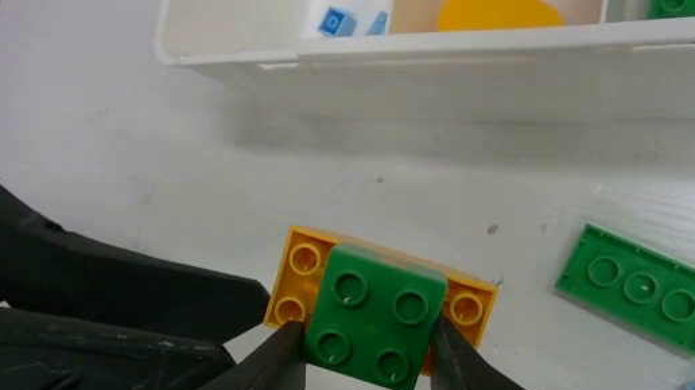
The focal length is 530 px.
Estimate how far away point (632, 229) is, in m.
0.235
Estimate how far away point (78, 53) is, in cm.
43.2
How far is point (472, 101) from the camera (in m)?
0.242
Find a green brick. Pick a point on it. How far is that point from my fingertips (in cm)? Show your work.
Where the fingertips would meet: at (369, 331), depth ≈ 14.9 cm
Green brick: at (674, 301), depth ≈ 21.7 cm
Forward = object depth - fingertip depth = 21.7 - 14.9 = 6.8 cm
Right of the fingertips ≈ 12.3 cm
Down from the fingertips ≈ -0.3 cm
Straight-line distance = √(forward² + right² + down²) = √(6.8² + 12.3² + (-0.3)²) = 14.1 cm
